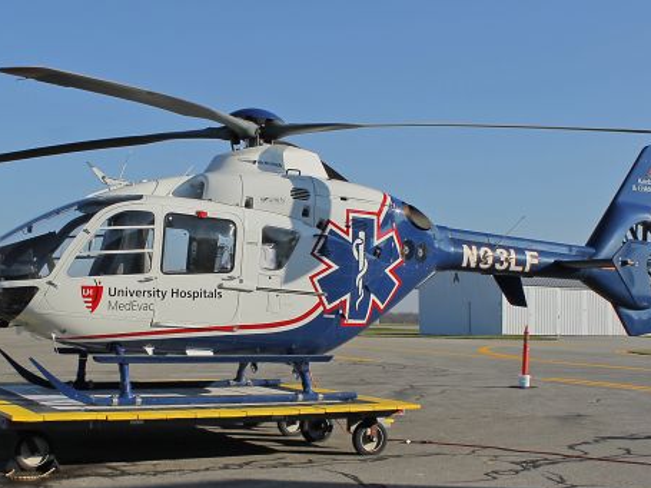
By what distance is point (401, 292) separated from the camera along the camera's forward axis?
11715mm

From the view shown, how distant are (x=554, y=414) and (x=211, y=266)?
272 inches

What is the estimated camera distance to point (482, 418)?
42.9 feet

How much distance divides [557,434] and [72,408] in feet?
22.0

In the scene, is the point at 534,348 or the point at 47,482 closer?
the point at 47,482

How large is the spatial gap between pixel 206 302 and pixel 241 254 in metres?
0.71

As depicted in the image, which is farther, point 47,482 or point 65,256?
point 65,256

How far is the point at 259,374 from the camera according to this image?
19859 mm

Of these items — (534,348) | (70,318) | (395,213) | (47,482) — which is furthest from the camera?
(534,348)

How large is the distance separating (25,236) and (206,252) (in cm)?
202

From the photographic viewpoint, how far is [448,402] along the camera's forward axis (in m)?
15.0

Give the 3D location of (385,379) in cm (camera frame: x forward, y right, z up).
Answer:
(1922, 135, -307)

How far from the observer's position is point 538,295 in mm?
58898

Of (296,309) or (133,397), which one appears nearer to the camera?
(133,397)

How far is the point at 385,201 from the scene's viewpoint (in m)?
11.5

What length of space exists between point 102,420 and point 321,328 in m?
3.55

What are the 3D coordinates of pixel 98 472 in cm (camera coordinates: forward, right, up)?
(820, -222, -224)

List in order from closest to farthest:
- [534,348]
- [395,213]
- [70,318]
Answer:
[70,318] → [395,213] → [534,348]

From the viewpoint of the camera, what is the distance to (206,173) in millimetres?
10530

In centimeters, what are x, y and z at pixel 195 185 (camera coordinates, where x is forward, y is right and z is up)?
(1044, -160, 72)

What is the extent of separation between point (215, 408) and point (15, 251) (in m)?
2.76

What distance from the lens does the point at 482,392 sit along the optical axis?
16.9m

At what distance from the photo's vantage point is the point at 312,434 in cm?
1044
